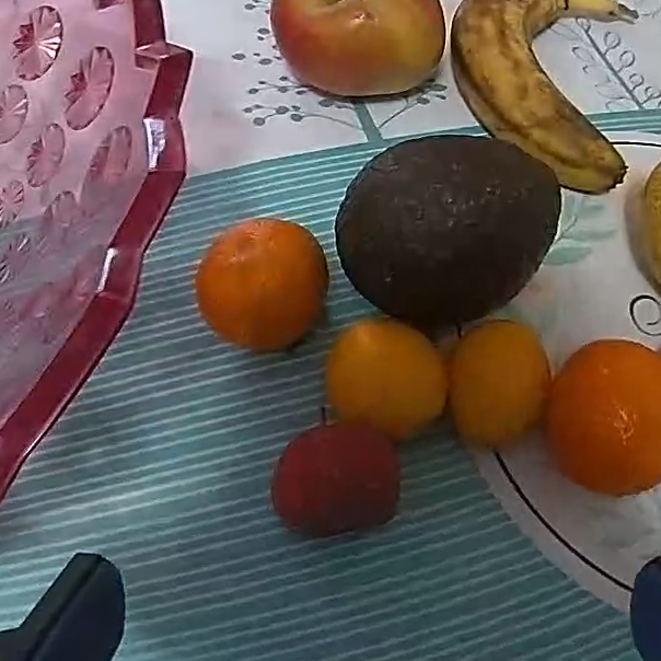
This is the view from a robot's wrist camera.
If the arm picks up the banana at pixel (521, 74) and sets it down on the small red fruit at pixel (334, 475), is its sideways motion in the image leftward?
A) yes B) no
A
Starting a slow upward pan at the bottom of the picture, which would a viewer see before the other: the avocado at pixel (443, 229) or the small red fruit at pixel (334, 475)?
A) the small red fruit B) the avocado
A
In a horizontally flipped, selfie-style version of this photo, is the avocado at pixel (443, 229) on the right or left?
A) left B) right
A
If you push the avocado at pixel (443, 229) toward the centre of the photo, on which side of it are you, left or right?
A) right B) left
A
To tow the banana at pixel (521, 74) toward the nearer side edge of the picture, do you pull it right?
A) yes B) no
A
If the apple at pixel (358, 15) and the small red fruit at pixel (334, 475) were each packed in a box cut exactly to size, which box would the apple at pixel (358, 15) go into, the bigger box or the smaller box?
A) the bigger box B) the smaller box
A
